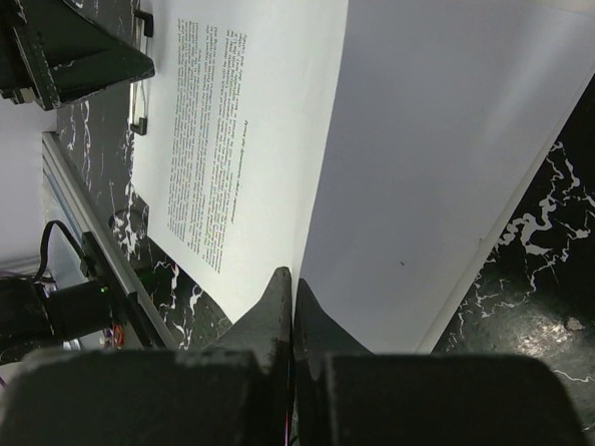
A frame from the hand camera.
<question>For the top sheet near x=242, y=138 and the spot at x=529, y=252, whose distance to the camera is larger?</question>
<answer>the top sheet near x=242, y=138</answer>
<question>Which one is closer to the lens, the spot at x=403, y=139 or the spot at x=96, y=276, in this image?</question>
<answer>the spot at x=403, y=139</answer>
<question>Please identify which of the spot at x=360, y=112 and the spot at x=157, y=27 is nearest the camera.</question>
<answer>the spot at x=360, y=112</answer>
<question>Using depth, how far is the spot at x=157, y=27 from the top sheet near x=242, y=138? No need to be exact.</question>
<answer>13 cm</answer>
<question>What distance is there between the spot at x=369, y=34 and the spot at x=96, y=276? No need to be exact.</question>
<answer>46 cm</answer>
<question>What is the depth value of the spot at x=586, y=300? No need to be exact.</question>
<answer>13 cm</answer>
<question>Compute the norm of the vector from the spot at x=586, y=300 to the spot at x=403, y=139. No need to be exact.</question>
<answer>9 cm</answer>
